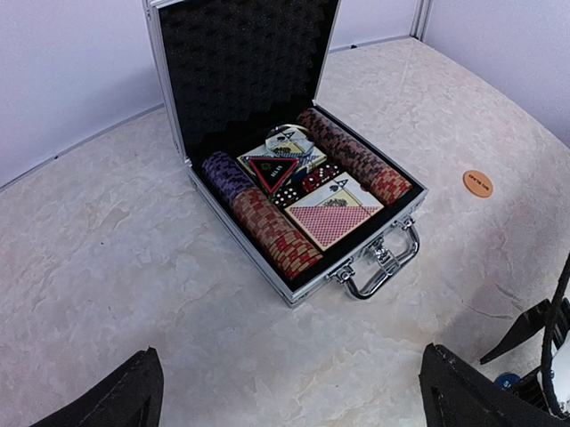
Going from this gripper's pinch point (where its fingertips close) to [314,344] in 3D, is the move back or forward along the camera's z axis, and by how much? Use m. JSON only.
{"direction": "forward", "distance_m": 0.179}

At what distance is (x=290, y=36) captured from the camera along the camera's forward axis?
12.20 inches

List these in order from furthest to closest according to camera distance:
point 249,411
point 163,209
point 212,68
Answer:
point 163,209
point 212,68
point 249,411

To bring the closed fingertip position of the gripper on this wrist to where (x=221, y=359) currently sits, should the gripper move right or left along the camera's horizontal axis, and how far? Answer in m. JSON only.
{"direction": "left", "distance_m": 0.060}

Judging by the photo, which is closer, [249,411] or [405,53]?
[249,411]

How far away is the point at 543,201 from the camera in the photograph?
0.373 meters

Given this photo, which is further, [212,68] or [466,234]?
[466,234]

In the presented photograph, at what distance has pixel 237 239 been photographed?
329 millimetres

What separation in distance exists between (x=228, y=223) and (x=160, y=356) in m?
0.152

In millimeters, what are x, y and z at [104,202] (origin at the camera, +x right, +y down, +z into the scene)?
(-240, -15, 370)

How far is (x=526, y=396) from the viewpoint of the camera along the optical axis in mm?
134

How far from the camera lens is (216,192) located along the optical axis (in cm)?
34.4

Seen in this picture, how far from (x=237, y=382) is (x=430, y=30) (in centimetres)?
91.6

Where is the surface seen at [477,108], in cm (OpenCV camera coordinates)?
(36.9, -20.4, 50.5)

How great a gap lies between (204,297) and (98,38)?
1.311 feet

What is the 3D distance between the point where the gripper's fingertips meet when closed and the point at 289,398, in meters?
0.186

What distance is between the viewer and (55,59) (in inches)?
13.18

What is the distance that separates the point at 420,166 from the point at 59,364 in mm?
507

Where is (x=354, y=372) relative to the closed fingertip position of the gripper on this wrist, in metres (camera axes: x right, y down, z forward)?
(0.061, 0.093, 0.162)

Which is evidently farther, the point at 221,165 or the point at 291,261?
the point at 221,165

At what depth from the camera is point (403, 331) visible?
278mm

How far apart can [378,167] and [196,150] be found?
21.1 centimetres

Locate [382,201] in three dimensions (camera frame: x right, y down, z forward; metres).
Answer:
(0.107, -0.014, 0.339)

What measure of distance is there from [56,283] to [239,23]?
350 mm

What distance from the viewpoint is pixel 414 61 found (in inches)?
23.63

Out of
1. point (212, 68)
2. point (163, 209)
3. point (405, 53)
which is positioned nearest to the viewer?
point (212, 68)

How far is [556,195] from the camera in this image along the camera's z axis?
380 millimetres
